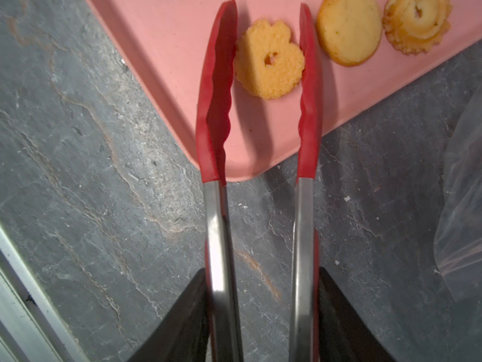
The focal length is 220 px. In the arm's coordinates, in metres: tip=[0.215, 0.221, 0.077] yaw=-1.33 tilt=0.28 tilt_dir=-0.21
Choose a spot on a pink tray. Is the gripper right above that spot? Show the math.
Pink tray: pixel (159, 23)
Where the gripper would land: (253, 214)
Error right in the picture: about -0.054 m
Error up in the picture: about 0.114 m
Picture right, in the arm's axes = (cos(yaw), sin(yaw)) = (cos(-1.33), sin(-1.33)) = (0.238, -0.971)
Picture up, in the arm's axes = (-sin(yaw), cos(yaw)) = (0.971, 0.238)
Move = error right * picture right + error up * picture up = -0.054 * (0.238, -0.971) + 0.114 * (0.971, 0.238) = (0.098, 0.080) m
Goal = tip + move = (0.215, 0.221) + (0.098, 0.080) = (0.313, 0.301) m
Length of the move = sqrt(0.098^2 + 0.080^2) = 0.127 m
Lined up (within 0.02 m)? 0.127 >= 0.02, so no
